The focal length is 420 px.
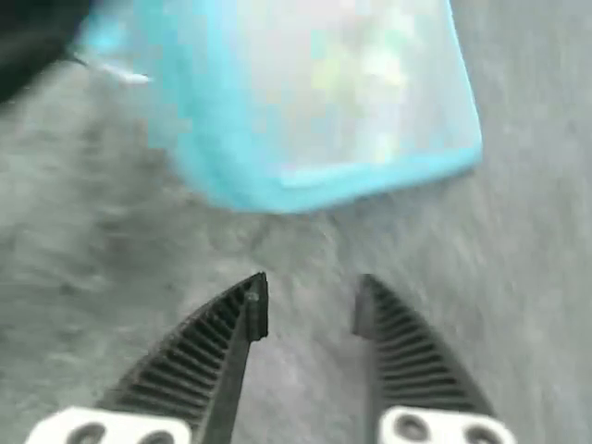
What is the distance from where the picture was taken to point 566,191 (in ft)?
0.865

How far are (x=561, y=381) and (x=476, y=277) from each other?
0.079m

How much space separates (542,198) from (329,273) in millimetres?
144

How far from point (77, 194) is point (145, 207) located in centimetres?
3.4

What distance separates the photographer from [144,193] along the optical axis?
0.218 metres

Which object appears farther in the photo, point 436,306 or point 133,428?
point 436,306

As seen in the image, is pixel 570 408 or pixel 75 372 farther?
pixel 570 408

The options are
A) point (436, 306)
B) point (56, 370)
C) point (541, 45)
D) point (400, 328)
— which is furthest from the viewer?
point (541, 45)

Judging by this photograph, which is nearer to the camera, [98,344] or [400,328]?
[400,328]

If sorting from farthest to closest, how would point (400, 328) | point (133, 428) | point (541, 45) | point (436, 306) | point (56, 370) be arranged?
1. point (541, 45)
2. point (436, 306)
3. point (56, 370)
4. point (400, 328)
5. point (133, 428)

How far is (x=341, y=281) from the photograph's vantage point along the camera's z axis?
229 mm

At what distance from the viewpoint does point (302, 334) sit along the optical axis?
0.726ft

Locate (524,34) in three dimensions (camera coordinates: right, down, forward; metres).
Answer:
(0.145, -0.124, 0.276)

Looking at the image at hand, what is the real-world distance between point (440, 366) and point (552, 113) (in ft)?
0.798

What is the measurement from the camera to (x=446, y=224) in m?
0.245

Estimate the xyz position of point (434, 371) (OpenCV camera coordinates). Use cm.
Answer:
(2.9, 3.3, 9.2)

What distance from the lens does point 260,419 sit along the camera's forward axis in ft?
0.693

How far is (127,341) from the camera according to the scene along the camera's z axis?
0.678 feet

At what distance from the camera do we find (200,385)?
85 mm

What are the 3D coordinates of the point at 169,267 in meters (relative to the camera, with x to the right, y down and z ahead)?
(-0.069, 0.023, 0.215)

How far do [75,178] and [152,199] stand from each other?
0.127ft

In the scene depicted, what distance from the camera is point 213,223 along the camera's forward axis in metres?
0.222

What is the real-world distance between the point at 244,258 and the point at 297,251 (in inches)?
1.13
